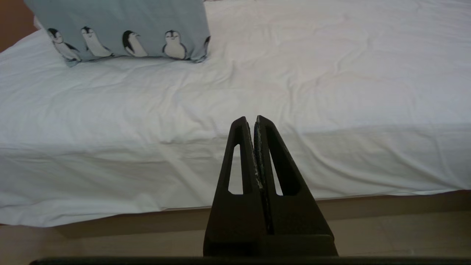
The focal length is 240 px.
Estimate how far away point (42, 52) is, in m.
0.813
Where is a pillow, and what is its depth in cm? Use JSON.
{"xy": [121, 21], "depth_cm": 61.9}
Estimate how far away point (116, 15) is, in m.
0.610
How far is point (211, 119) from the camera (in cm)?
54.2
